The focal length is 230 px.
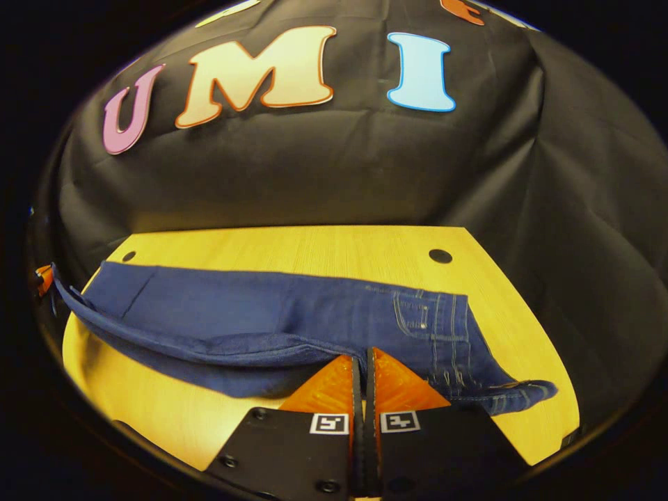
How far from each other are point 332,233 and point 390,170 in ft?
0.77

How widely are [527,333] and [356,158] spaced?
1.815 ft

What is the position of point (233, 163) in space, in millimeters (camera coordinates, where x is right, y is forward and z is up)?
(-248, 466, 235)

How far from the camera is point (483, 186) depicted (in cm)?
54.5

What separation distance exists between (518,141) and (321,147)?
59.0 cm

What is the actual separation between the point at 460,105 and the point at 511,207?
415 mm

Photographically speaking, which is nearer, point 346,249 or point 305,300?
point 305,300

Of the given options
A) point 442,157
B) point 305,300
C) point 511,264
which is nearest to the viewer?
point 305,300

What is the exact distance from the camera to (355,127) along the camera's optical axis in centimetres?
43.8

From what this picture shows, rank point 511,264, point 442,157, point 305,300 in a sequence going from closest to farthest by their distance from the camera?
point 305,300 → point 442,157 → point 511,264

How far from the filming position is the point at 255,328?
306 millimetres

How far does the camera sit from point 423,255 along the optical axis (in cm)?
48.9

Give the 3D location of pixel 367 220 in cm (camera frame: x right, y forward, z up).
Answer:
(9.0, 59.2, 9.1)

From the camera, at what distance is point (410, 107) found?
403 mm

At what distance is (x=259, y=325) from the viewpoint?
312 mm

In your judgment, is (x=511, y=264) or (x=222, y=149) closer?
(x=222, y=149)

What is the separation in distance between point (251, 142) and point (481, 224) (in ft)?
2.35

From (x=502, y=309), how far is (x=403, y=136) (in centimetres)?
48.5

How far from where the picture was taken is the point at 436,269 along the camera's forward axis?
44.2cm

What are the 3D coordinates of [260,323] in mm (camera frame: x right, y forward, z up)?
(-115, 314, -125)

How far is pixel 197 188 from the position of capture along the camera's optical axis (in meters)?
0.49

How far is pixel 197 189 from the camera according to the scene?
1.613ft

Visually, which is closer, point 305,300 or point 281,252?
point 305,300
